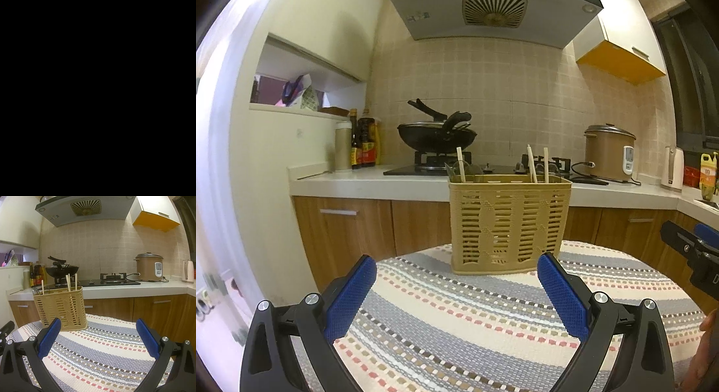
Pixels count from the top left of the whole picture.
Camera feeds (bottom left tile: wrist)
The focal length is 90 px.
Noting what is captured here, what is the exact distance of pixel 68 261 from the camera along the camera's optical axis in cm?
101.6

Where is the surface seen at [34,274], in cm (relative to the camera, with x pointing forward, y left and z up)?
(86.0, 71.9, 22.6)

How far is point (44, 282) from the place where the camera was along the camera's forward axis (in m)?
1.023

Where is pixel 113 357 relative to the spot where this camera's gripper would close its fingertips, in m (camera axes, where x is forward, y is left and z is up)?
(0.058, -0.035, -0.119)

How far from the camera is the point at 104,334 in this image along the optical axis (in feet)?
0.922

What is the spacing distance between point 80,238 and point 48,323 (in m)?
0.995

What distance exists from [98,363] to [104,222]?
48.87 inches

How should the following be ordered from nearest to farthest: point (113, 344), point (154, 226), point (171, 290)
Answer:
point (113, 344), point (171, 290), point (154, 226)

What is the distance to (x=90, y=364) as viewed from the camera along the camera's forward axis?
171 millimetres

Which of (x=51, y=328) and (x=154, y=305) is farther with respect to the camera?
(x=154, y=305)

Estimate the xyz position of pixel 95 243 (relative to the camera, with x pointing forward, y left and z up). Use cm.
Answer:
(95.3, 3.2, 57.0)

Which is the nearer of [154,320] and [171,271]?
[154,320]

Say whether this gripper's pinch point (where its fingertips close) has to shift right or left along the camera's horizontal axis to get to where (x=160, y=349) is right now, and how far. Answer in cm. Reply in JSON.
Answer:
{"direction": "right", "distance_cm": 4.9}

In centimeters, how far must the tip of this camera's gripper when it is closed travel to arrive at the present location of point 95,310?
38.2

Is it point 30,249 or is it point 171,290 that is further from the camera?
point 30,249

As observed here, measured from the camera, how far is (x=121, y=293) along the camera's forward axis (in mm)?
466

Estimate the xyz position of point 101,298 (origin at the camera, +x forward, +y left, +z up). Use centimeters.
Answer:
(48.7, -2.0, -2.6)

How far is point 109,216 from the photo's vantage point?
806 millimetres

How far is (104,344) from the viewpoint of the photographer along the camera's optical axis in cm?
23.5

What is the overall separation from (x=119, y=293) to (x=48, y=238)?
1.154 m

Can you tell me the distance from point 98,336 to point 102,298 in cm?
23.8

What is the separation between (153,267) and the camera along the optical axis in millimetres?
642

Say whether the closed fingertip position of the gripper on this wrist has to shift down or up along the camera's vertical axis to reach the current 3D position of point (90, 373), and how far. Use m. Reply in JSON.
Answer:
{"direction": "down", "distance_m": 0.136}

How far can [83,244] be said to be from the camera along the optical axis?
95.8 centimetres

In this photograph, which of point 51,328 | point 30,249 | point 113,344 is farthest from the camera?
point 30,249

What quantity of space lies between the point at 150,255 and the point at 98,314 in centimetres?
61.5

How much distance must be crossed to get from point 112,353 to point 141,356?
7.6 centimetres
